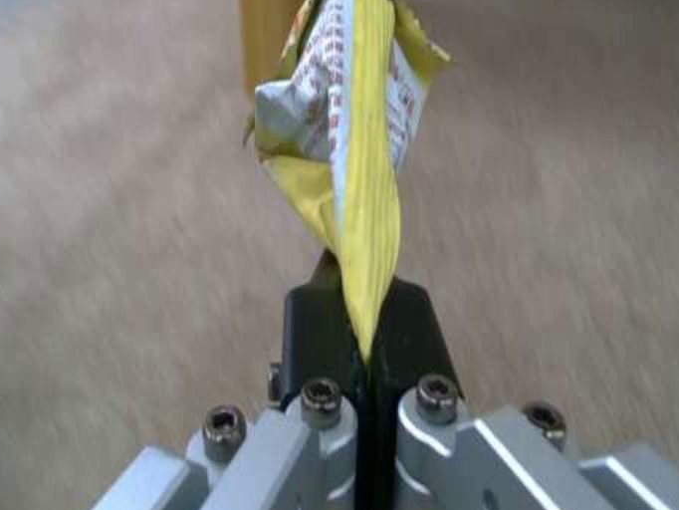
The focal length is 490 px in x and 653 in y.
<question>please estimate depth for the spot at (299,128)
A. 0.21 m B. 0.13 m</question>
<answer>B. 0.13 m</answer>
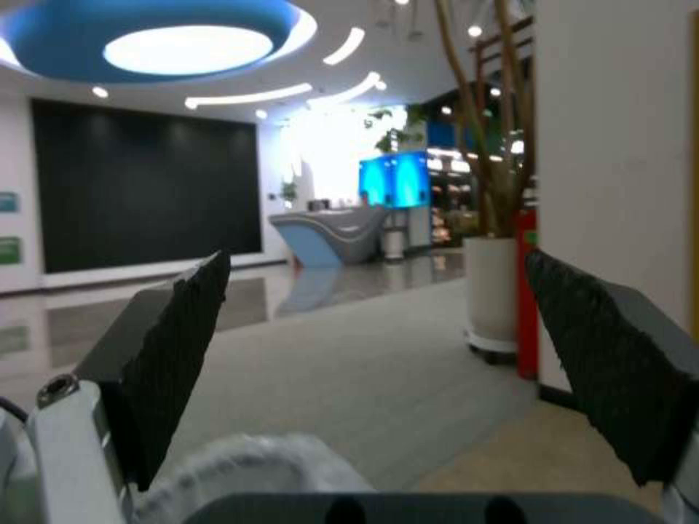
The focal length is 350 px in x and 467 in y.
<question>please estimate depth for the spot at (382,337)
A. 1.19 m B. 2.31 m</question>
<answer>B. 2.31 m</answer>
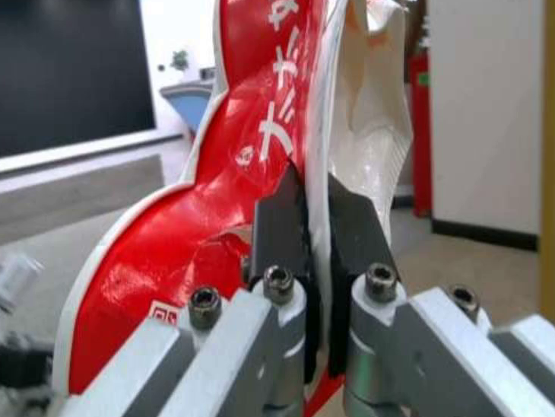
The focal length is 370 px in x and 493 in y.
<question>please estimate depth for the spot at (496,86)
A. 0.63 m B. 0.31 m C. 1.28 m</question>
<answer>C. 1.28 m</answer>
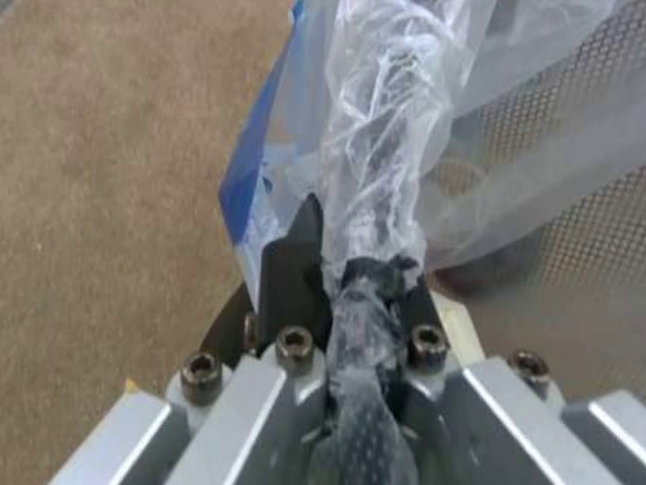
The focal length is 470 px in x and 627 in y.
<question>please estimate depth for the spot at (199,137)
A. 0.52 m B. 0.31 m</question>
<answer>A. 0.52 m</answer>
